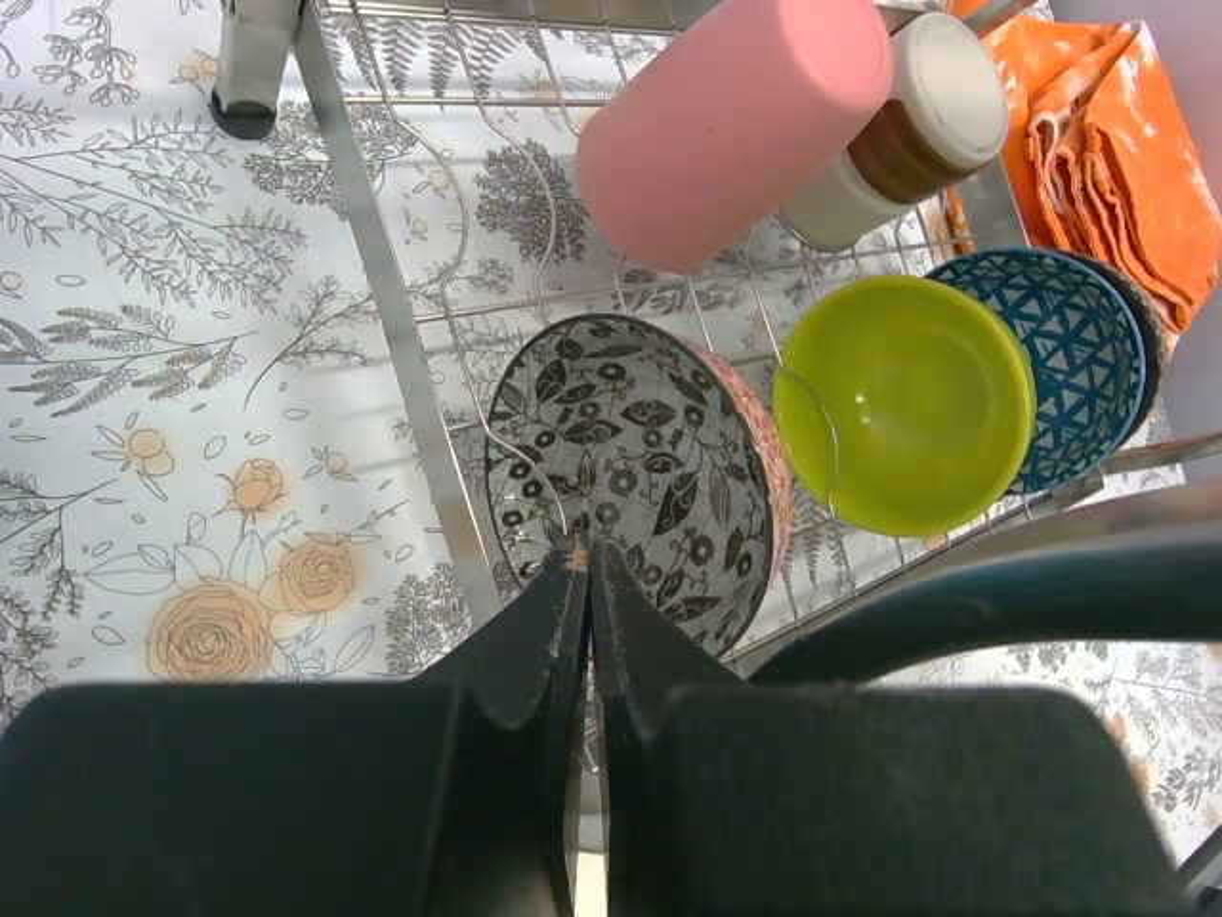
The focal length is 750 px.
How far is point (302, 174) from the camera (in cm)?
30.2
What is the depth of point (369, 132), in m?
0.319
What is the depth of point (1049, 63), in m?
0.584
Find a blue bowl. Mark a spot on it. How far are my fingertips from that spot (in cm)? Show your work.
Where the fingertips would meet: at (589, 556), depth ≈ 14.9 cm
Blue bowl: at (1072, 319), depth ≈ 33.7 cm
Forward = object depth - fingertip depth = 33.7 - 14.9 = 18.8 cm
Right of the fingertips ≈ 21.8 cm
Down from the fingertips ≈ -8.4 cm
Distance = √(forward² + right² + down²) = √(18.8² + 21.8² + (-8.4)²) = 30.0 cm
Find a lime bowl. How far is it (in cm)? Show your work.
Location: (905, 383)
Edges: (904, 277), (904, 535)
Span in the image = 535 - 277 = 258 px
Actual span ≈ 11.4 cm
Distance from the camera = focal length · actual span / span in the image = 750 · 11.4 / 258 = 33.1 cm
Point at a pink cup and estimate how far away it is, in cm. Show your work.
Location: (736, 115)
Edges: (674, 44), (797, 188)
Span in the image = √((797 - 674)² + (188 - 44)²) = 189 px
Actual span ≈ 6.6 cm
Distance from the camera = focal length · actual span / span in the image = 750 · 6.6 / 189 = 26.2 cm
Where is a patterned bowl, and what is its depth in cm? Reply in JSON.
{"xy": [655, 447], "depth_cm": 24.6}
